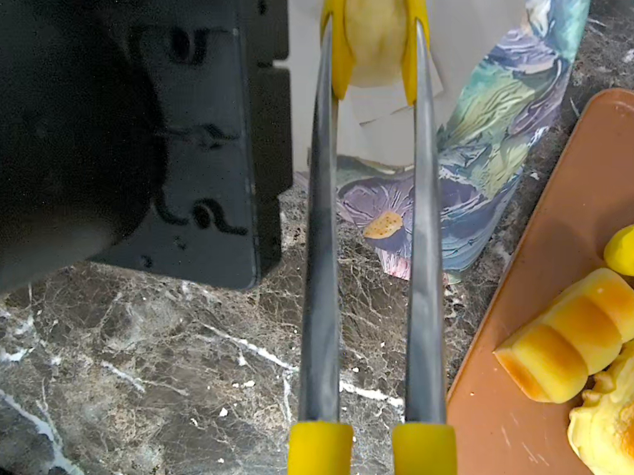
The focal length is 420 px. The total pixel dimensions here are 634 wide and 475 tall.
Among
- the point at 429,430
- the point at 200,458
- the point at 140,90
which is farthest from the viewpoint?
the point at 200,458

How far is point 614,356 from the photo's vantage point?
266mm

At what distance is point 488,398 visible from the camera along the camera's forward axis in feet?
1.071

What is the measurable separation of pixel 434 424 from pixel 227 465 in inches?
12.54

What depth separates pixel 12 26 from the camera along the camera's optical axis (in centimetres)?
8.1

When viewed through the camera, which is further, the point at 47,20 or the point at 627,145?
the point at 627,145

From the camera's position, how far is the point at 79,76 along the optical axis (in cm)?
8.9

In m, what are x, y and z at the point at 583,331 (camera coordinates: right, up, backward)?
(0.185, -0.060, -0.266)

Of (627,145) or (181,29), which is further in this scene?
(627,145)

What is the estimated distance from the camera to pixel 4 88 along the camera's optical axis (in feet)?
0.252

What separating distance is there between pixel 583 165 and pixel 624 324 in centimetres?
16.4

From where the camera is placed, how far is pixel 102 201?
0.093 meters

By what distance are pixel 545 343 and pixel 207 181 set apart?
0.264 m

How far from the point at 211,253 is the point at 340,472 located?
5.3cm

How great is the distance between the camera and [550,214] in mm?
365

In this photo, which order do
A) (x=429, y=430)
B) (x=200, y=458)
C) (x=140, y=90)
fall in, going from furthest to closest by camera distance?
1. (x=200, y=458)
2. (x=140, y=90)
3. (x=429, y=430)

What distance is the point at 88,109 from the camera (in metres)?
0.089

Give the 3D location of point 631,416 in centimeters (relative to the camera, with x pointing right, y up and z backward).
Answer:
(22.9, -12.1, -26.8)

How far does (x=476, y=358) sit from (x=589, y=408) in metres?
0.090

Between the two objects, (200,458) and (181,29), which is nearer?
(181,29)

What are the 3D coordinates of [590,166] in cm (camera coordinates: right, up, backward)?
(25.5, 6.0, -37.3)

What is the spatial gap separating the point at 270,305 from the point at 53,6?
306mm

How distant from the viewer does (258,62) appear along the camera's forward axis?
92mm
